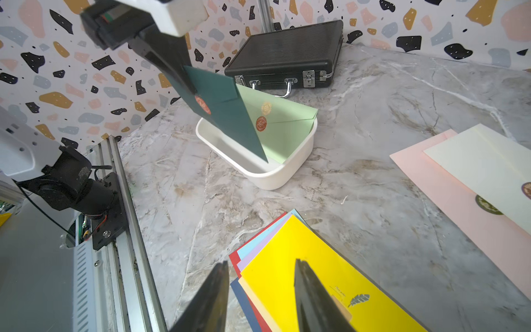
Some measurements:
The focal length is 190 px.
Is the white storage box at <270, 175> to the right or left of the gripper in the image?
Right.
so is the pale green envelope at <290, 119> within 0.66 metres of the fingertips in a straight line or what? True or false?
True.
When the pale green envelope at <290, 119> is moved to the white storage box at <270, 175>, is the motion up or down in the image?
Down.
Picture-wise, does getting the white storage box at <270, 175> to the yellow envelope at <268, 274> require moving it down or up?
Down.
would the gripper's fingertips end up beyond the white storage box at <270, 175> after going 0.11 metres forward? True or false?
False.
